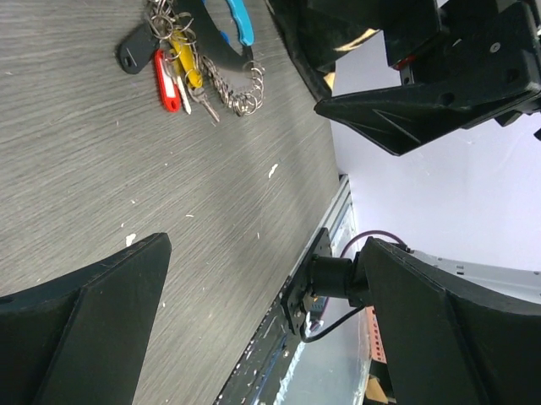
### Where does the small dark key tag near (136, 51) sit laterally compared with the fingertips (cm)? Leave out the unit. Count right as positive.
-9.6

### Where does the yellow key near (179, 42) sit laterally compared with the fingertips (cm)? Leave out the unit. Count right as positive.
-7.4

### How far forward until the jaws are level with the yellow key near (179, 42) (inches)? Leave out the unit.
7.6

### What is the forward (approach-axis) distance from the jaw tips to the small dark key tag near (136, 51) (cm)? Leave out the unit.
15.5

